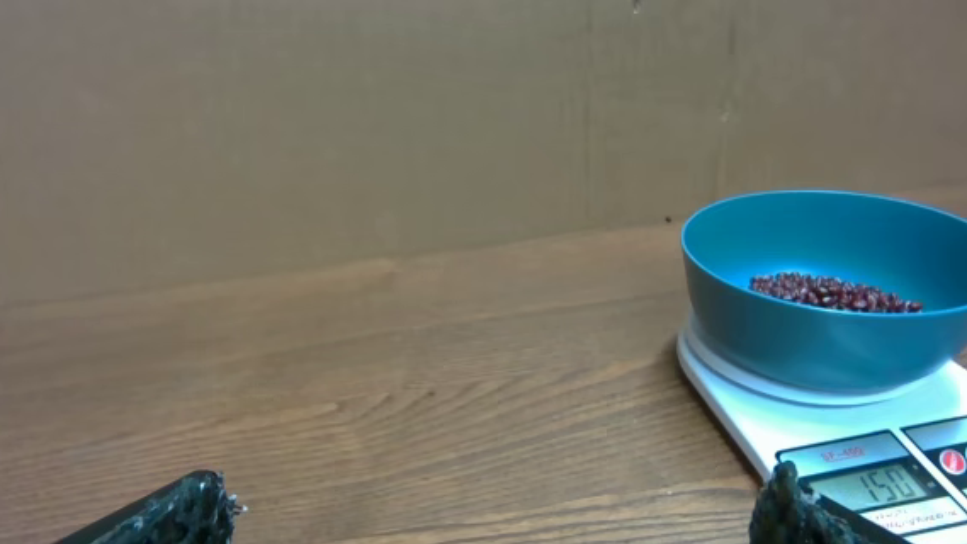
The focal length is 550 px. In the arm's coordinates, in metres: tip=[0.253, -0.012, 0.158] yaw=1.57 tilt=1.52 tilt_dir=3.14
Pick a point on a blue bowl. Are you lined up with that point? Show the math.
Blue bowl: at (838, 349)
Where the gripper would land if it went straight down: below the image
Error right in the image ≈ 0.161 m
Error up in the image ≈ 0.158 m
Image right, in the arm's axes = (cos(yaw), sin(yaw)) = (cos(1.57), sin(1.57)) = (0.001, 1.000)
Image up, in the arm's axes = (-sin(yaw), cos(yaw)) = (-1.000, 0.001)
Move = error right * image right + error up * image up = 0.161 * (0.001, 1.000) + 0.158 * (-1.000, 0.001) = (-0.158, 0.161) m
Target = tip + move = (0.253, -0.012) + (-0.158, 0.161) = (0.095, 0.149) m
Distance to move = sqrt((-0.158)^2 + 0.161^2) = 0.226 m
Lined up (within 0.02 m)? 0.226 >= 0.02, so no
